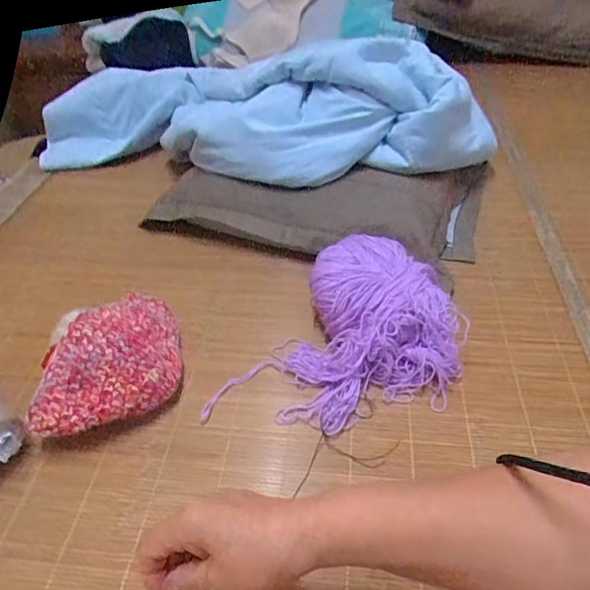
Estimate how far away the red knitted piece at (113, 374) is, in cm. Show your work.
Edges: (42, 365), (183, 365)
Physical size ≈ 14.9 cm
Size in pixels = 183 - 42 = 141 px
Focal length ≈ 490 px
Distance = focal length · physical size / size in pixels = 490 · 14.9 / 141 = 51.8 cm
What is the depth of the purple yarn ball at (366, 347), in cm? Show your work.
Edges: (205, 404), (445, 404)
Physical size ≈ 25.9 cm
Size in pixels = 445 - 205 = 240 px
Distance = focal length · physical size / size in pixels = 490 · 25.9 / 240 = 52.9 cm
